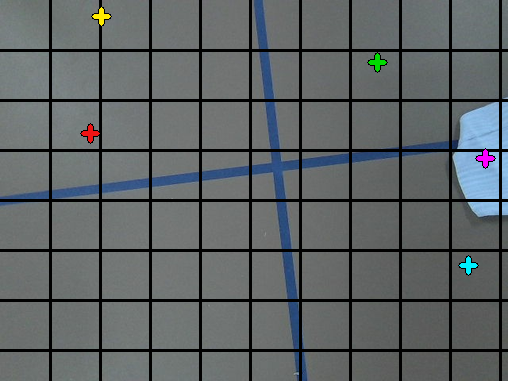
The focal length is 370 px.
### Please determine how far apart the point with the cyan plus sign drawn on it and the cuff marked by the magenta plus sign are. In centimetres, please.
10.7 centimeters

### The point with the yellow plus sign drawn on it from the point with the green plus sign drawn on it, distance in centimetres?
30.9 centimeters

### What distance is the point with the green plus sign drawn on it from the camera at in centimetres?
38.8 centimeters

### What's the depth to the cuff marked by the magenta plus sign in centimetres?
36.5 centimeters

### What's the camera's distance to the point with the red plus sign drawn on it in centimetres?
40.3 centimeters

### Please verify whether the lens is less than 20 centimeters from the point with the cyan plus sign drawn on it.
nope

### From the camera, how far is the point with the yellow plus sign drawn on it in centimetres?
41.6 centimeters

